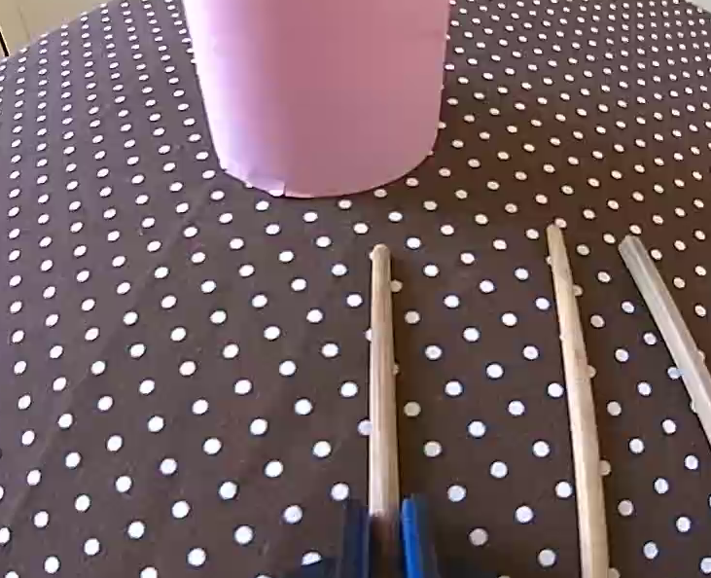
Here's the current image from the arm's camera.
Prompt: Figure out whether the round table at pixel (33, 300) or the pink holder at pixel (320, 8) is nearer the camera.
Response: The nearer one is the pink holder.

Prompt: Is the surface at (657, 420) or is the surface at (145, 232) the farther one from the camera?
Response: It would be the surface at (145, 232).

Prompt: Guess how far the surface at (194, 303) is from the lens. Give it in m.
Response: The surface at (194, 303) sits about 0.164 metres away.

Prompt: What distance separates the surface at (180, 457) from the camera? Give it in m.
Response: That's 0.136 metres.

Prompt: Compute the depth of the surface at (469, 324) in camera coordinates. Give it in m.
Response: It's about 0.156 metres away.

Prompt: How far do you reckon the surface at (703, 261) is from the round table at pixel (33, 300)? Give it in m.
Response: approx 0.212 metres

